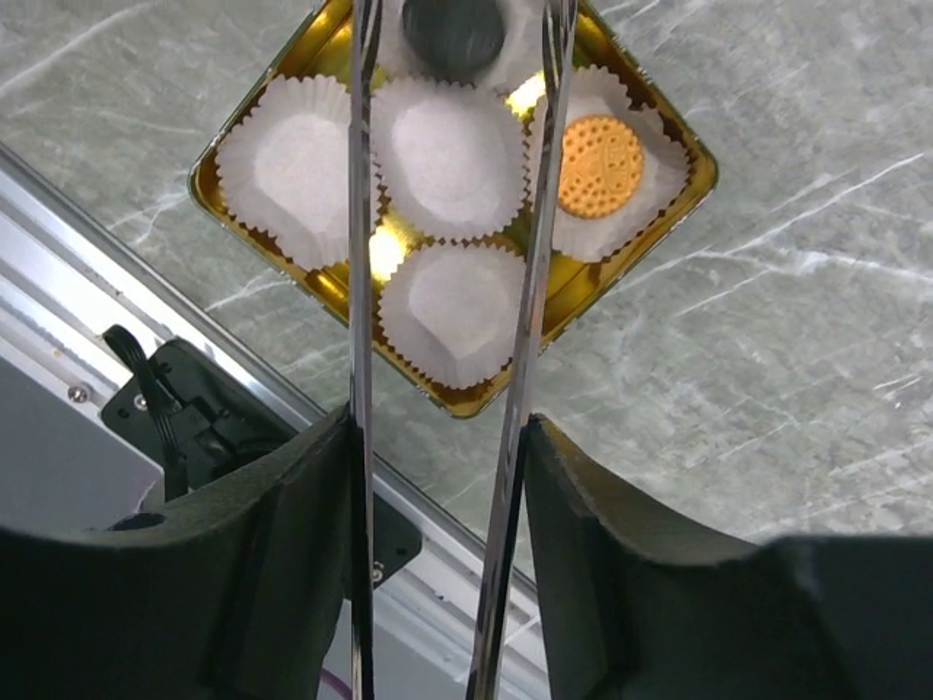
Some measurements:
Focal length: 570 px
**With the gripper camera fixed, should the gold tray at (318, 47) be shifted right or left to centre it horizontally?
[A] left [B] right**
[B] right

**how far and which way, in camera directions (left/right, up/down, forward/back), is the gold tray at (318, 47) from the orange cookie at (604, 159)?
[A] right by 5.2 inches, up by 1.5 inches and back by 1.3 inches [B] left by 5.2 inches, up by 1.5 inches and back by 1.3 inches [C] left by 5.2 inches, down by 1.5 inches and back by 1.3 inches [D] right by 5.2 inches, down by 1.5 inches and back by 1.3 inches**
[B] left by 5.2 inches, up by 1.5 inches and back by 1.3 inches

